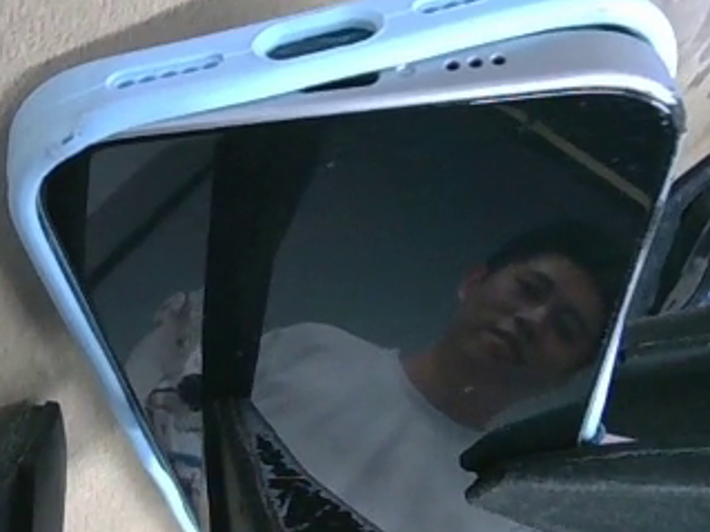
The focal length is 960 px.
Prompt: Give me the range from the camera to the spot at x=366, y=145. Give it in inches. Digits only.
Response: 4.3

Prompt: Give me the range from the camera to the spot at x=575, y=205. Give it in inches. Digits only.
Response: 4.9

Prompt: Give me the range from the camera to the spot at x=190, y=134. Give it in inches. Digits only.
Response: 4.1

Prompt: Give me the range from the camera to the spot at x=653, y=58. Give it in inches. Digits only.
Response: 4.6

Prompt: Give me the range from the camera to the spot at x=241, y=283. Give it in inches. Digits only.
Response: 4.9

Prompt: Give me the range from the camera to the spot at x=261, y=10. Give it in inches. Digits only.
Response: 5.2

